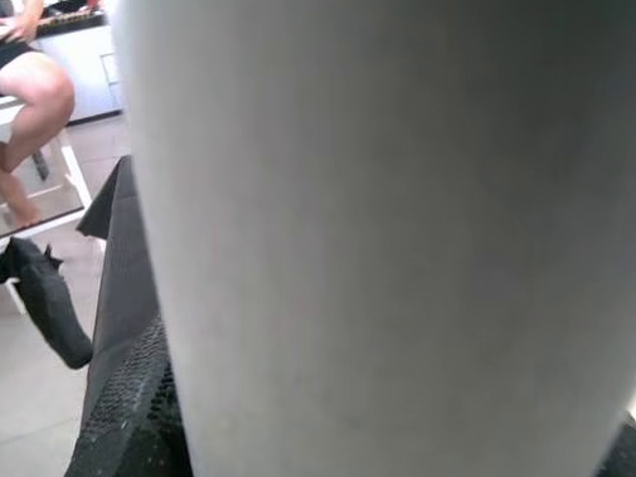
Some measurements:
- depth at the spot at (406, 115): 4.2 cm
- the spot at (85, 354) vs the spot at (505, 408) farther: the spot at (85, 354)
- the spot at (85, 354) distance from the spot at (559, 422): 24.4 cm
